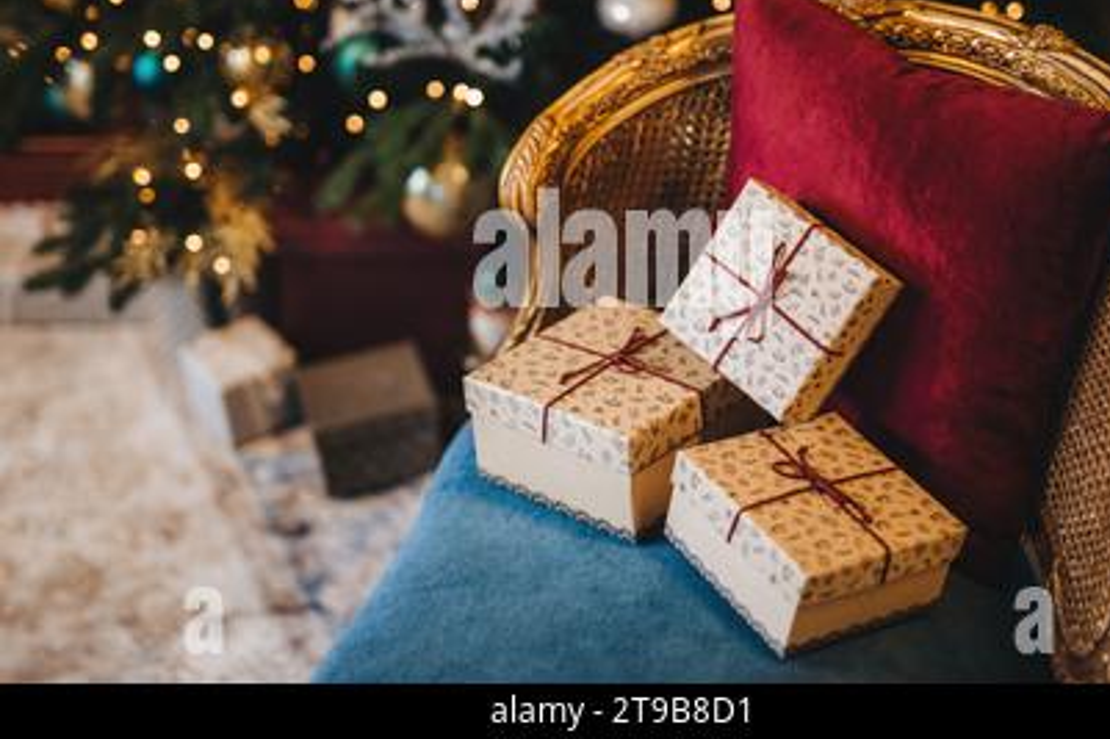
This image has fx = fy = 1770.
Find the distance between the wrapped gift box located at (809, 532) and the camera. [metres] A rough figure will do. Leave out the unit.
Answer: 1.2
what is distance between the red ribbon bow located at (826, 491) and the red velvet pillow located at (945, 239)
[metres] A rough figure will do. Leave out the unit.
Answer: 0.2
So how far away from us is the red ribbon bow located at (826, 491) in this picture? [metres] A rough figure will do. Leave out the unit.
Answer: 1.3
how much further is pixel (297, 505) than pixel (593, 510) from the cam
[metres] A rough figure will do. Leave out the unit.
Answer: 0.6
